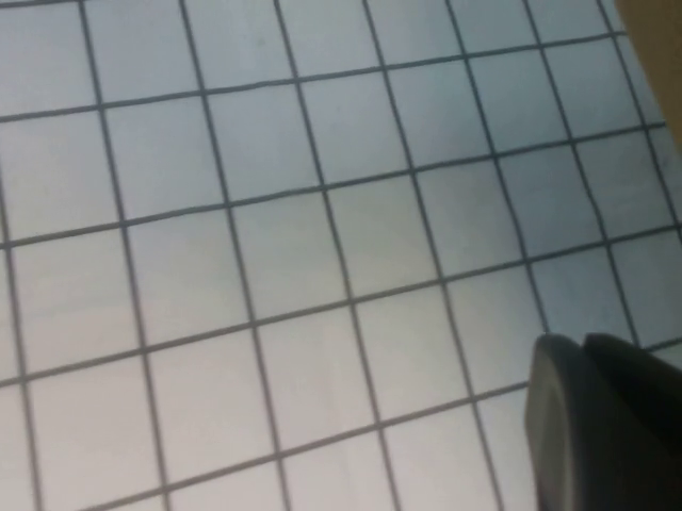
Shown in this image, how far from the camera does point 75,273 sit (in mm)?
251

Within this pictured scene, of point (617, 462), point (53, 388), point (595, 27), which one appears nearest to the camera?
point (617, 462)

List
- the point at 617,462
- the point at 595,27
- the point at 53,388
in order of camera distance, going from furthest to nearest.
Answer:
the point at 595,27 > the point at 53,388 > the point at 617,462

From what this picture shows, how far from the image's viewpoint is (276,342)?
0.264 metres

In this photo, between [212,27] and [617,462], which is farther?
[212,27]

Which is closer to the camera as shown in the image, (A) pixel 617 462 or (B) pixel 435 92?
(A) pixel 617 462

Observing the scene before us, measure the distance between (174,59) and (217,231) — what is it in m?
0.080

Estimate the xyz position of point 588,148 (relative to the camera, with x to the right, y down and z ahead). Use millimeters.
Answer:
(128, -57, 324)

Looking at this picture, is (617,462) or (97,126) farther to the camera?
(97,126)

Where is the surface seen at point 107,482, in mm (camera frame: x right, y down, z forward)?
(-82, 81, 237)

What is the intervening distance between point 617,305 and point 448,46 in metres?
0.149

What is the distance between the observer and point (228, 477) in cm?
24.8

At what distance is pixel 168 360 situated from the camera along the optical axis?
9.93 inches

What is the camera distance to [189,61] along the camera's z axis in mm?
284

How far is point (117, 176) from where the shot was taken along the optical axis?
0.264 meters

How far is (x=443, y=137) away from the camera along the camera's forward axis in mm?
305

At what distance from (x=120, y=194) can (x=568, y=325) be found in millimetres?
205

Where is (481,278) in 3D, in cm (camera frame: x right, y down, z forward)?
(6.8, 0.7, 29.3)

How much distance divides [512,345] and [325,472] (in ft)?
0.329

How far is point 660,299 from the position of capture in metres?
0.313

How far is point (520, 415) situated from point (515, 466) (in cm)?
2.2

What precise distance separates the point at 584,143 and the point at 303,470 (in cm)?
20.9

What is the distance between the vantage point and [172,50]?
0.928 feet
